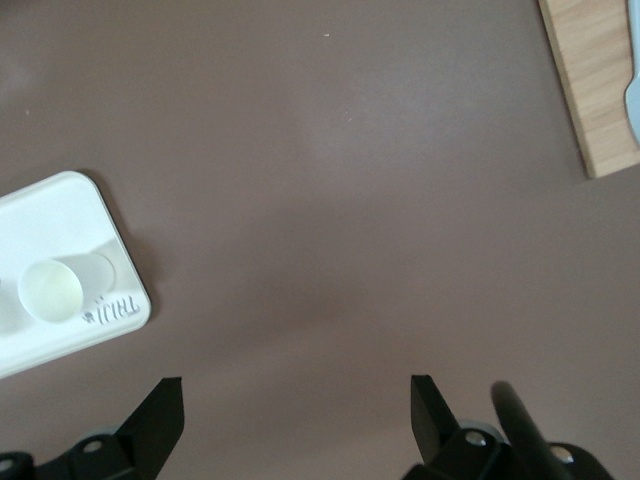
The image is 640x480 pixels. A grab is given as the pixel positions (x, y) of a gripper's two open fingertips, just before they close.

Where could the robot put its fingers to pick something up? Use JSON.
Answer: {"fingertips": [[55, 248], [91, 315]]}

